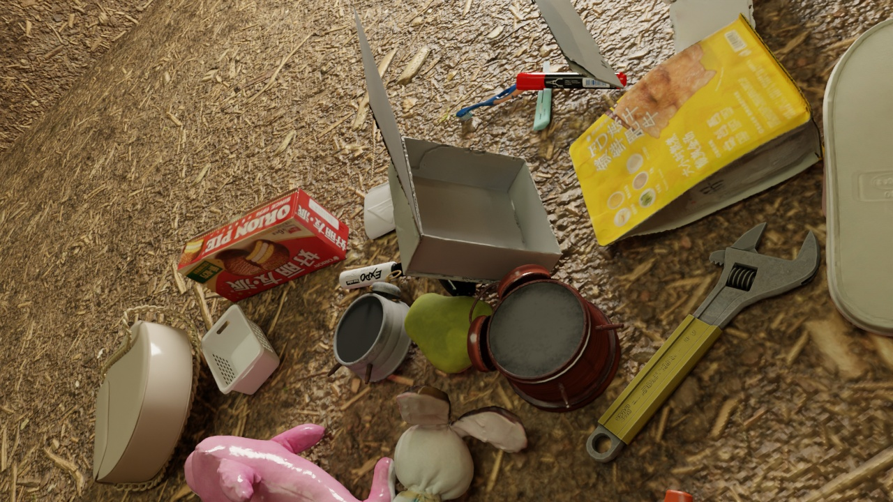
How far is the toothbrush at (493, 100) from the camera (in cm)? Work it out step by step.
Edges: (457, 117), (517, 88)
Actual size parallel to the image plane ≈ 9.3 cm
Size in the image = √((517 - 457)² + (117 - 88)²) = 67 px
Focal length ≈ 640 px
Depth = focal length · actual size / size in the image = 640 · 9.3 / 67 = 88.8 cm
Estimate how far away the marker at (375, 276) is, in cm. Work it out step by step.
Edges: (338, 282), (402, 269)
Actual size parallel to the image plane ≈ 8.4 cm
Size in the image = √((402 - 338)² + (282 - 269)²) = 65 px
Depth = focal length · actual size / size in the image = 640 · 8.4 / 65 = 82.7 cm
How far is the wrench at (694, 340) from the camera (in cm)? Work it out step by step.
Edges: (585, 445), (815, 236)
Actual size parallel to the image plane ≈ 27.3 cm
Size in the image = √((815 - 585)² + (445 - 236)²) = 311 px
Depth = focal length · actual size / size in the image = 640 · 27.3 / 311 = 56.2 cm
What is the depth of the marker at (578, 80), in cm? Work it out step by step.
Edges: (516, 81), (627, 81)
Actual size parallel to the image plane ≈ 14.1 cm
Size in the image = 627 - 516 = 111 px
Depth = focal length · actual size / size in the image = 640 · 14.1 / 111 = 81.3 cm
